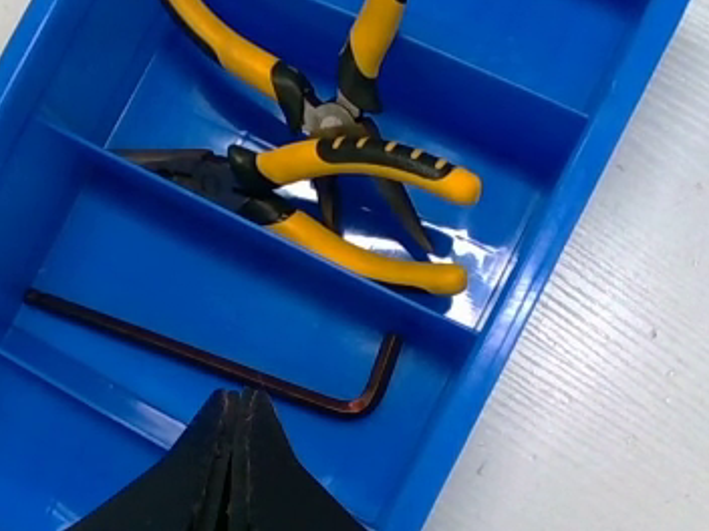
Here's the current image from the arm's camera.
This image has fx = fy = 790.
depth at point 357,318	32.3 centimeters
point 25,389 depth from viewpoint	32.6 centimeters
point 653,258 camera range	32.7 centimeters
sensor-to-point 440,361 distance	31.7 centimeters
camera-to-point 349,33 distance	28.2 centimeters
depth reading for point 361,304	31.6 centimeters
